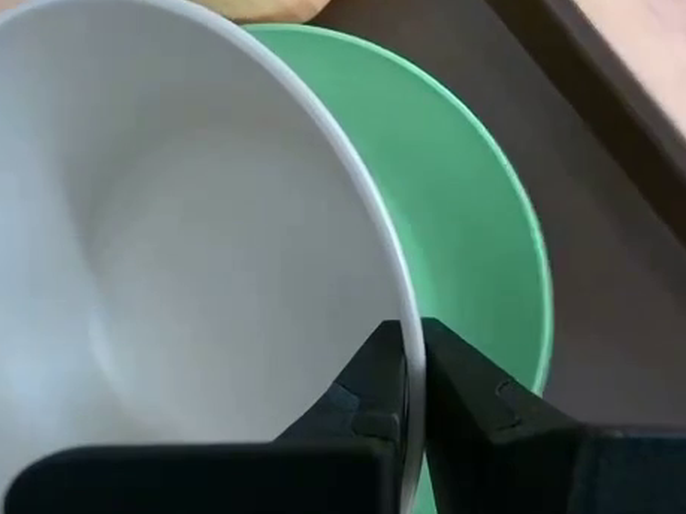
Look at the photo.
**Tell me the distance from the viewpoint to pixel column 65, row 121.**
144 mm

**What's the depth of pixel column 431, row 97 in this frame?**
200 mm

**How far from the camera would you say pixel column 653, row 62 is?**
211 mm

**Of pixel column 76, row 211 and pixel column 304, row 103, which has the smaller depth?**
Pixel column 304, row 103

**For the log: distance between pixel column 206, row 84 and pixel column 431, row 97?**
106 mm

